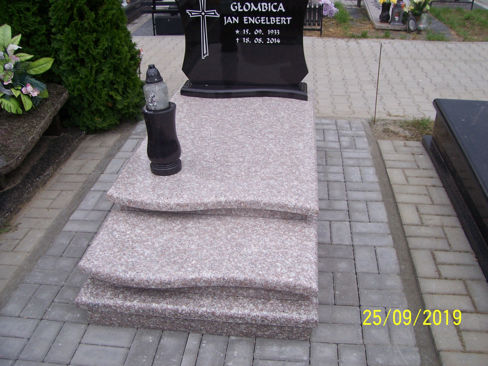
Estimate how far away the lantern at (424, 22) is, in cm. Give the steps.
Endpoints: (424, 12), (423, 30)
Real size ≈ 23.2 cm
Apparent size = √((424 − 423)² + (30 − 12)²) = 18 px
Focal length ≈ 480 px
Distance from the camera = focal length × real size ÷ apparent size = 480 × 23.2 ÷ 18 = 618.7 cm
